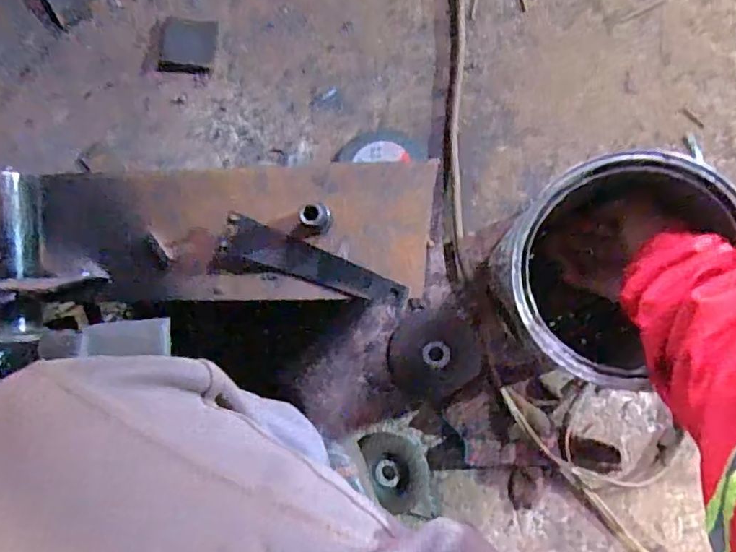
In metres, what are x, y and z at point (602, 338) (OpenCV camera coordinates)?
(0.229, 0.061, 0.566)

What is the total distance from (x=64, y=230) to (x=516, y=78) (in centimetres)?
45.3

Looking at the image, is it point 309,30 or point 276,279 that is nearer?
point 276,279

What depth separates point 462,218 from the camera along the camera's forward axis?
2.006 feet

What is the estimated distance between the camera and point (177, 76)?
2.100 ft

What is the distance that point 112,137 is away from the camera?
63.6 cm

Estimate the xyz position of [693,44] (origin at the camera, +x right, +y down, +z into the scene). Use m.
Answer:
(0.327, -0.232, 0.593)

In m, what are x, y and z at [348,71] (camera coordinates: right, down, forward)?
(-0.021, -0.222, 0.625)

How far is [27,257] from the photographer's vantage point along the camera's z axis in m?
0.423

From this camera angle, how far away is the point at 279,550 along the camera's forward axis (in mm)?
236

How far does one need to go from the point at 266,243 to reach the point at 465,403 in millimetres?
303

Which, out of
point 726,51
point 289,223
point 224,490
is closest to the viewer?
point 224,490

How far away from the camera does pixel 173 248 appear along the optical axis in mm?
431

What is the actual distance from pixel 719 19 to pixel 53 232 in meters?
0.653

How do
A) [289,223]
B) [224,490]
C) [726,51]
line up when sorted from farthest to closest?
1. [726,51]
2. [289,223]
3. [224,490]

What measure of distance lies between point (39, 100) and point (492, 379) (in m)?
0.600

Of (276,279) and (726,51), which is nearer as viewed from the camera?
(276,279)

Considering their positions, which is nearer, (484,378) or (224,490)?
(224,490)

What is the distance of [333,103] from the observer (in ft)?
2.056

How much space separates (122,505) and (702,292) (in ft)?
1.106

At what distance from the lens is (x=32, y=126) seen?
2.147ft

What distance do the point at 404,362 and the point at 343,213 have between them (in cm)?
25.0

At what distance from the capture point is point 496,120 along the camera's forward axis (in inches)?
23.92
